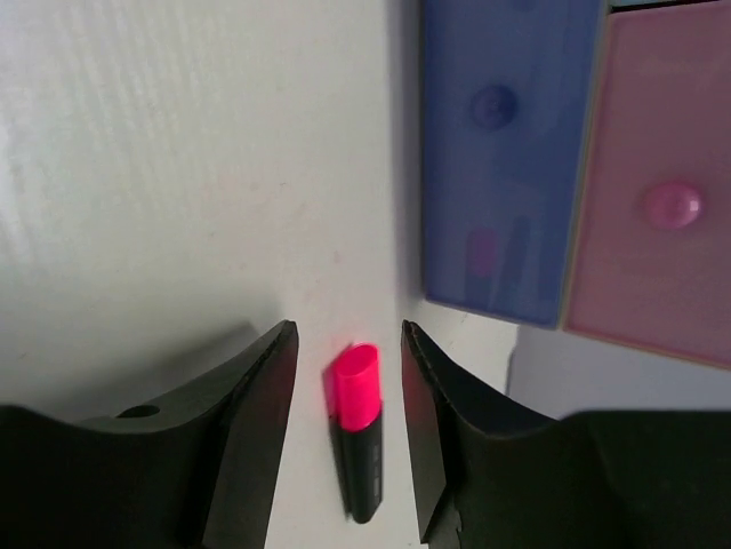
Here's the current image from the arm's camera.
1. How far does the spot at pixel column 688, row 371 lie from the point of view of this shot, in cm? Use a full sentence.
Looking through the camera, the spot at pixel column 688, row 371 is about 54.3 centimeters away.
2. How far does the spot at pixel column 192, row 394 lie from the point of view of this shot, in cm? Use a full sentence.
Looking through the camera, the spot at pixel column 192, row 394 is about 8.5 centimeters away.
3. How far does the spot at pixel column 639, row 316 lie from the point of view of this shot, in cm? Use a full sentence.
Looking through the camera, the spot at pixel column 639, row 316 is about 21.2 centimeters away.
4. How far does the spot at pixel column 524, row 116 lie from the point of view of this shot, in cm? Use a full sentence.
Looking through the camera, the spot at pixel column 524, row 116 is about 20.5 centimeters away.
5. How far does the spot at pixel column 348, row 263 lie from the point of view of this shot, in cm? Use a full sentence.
Looking through the camera, the spot at pixel column 348, row 263 is about 19.9 centimeters away.
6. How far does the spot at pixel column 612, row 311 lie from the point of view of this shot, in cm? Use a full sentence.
Looking through the camera, the spot at pixel column 612, row 311 is about 21.8 centimeters away.
